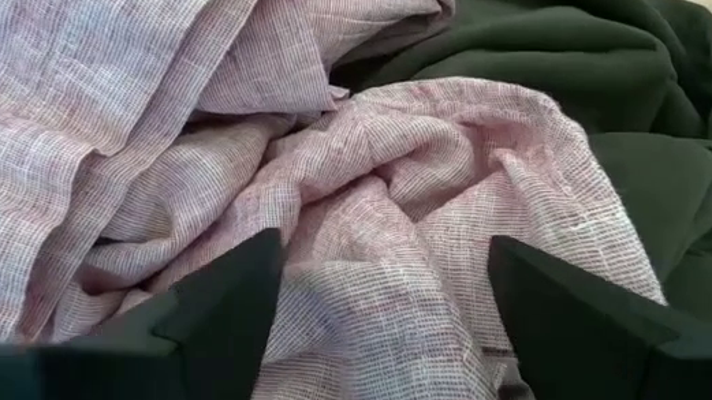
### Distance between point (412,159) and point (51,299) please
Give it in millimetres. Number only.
122

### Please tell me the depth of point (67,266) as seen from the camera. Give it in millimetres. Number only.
132

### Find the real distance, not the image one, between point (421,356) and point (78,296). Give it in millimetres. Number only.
111

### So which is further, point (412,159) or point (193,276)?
point (412,159)

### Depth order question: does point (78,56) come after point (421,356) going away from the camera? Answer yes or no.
yes

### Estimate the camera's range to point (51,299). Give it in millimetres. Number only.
134

